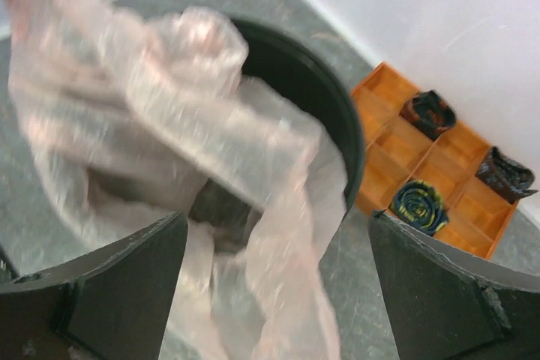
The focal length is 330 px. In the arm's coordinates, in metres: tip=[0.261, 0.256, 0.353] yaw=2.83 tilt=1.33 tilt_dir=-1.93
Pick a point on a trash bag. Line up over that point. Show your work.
Trash bag: pixel (145, 118)
Where the gripper would land: (261, 244)
Error right in the picture ≈ -0.071 m
Error up in the picture ≈ 0.058 m
Picture right, in the arm's axes = (cos(yaw), sin(yaw)) = (cos(2.83), sin(2.83)) = (-0.952, 0.307)
Picture up, in the arm's axes = (-sin(yaw), cos(yaw)) = (-0.307, -0.952)
Move = error right × picture right + error up × picture up = -0.071 × (-0.952, 0.307) + 0.058 × (-0.307, -0.952) = (0.050, -0.077) m
New position = tip + move = (0.261, 0.256) + (0.050, -0.077) = (0.311, 0.179) m
Distance to move = √(0.050² + (-0.077)²) = 0.092 m
Lined up to begin with (within 0.02 m)? 0.092 ≥ 0.02, so no
